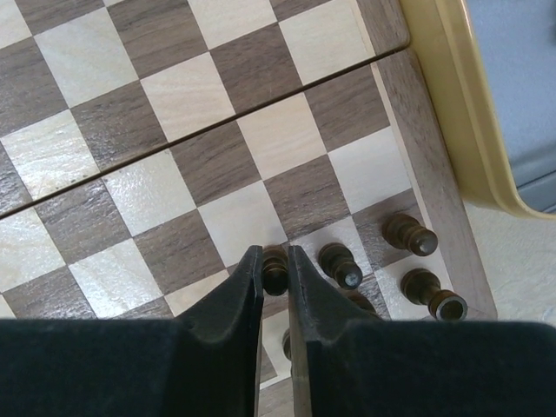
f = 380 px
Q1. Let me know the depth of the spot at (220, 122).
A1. about 15.9 cm

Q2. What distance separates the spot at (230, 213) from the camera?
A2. about 16.5 cm

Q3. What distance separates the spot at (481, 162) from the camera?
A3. about 15.4 cm

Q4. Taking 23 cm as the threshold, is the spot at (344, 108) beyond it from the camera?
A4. nope

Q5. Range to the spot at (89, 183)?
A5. about 15.7 cm

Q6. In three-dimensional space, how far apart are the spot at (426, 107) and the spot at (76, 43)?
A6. about 14.7 cm

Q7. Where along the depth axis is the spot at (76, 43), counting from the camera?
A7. about 14.9 cm

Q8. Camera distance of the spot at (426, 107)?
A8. about 16.6 cm

